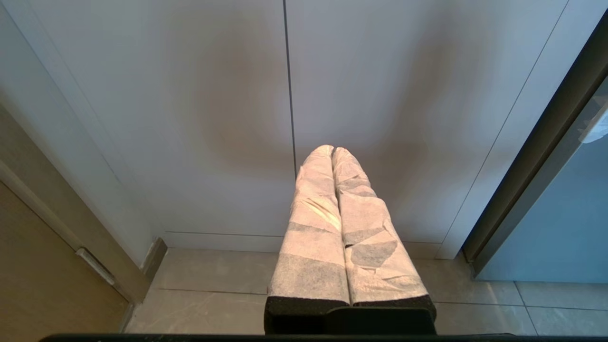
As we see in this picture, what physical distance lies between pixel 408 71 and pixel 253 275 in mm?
818

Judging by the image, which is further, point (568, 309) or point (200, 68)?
point (568, 309)

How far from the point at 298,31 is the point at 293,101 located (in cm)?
14.9

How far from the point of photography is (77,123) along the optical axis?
2.299 ft

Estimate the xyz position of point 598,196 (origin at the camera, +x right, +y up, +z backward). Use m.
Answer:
(0.663, -0.048, -0.683)

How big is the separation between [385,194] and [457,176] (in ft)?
0.621

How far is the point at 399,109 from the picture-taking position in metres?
0.658

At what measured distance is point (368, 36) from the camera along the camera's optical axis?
552mm

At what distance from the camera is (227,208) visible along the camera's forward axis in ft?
3.125

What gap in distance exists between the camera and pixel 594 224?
755 mm

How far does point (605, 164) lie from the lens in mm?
618

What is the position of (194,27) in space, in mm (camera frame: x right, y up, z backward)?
(-197, 268, -553)

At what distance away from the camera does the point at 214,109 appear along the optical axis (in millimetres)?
682

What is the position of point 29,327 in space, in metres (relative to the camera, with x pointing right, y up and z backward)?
(-0.564, -0.312, -0.627)

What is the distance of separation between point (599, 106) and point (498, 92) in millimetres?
162

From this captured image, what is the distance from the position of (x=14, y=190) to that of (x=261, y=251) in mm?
729

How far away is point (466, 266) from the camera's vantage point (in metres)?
1.048

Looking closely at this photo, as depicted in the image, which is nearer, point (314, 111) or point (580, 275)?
point (314, 111)

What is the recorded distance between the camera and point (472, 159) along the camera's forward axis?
29.30 inches

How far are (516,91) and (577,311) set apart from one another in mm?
773

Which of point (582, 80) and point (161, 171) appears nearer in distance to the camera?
point (582, 80)
